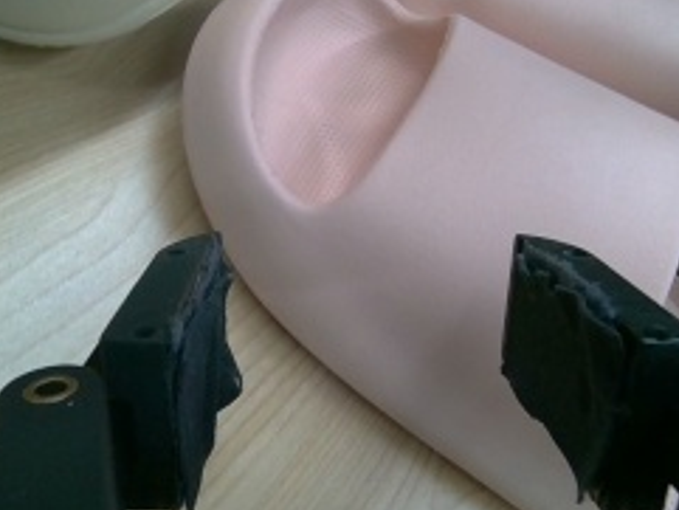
[request] Depth reading at the surface at (80, 469), in centimetres? Leave out the unit.
[reply] 5.7
[request] how far away is the surface at (207, 404) from the camera in this shot
(in centimetres) Leave out the unit.
[reply] 8.8
[request] Which one's nearer, the surface at (178, 235) or the surface at (108, 4)?
[reply] surface at (108, 4)
[request] Is the separation between the surface at (471, 187) and the camera under 10cm? Answer yes or no.
[reply] No.
[request] The surface at (207, 404) is how far from the surface at (178, 235), in centimetres? Leave out the unit.
[reply] 9.4
[request] Is the surface at (505, 181) more than 32cm from where the picture was taken? Answer yes or no.
[reply] No.
[request] How far is it from the surface at (471, 187) over to the surface at (80, 469), in centimetres? Leave out the unit.
[reply] 11.3
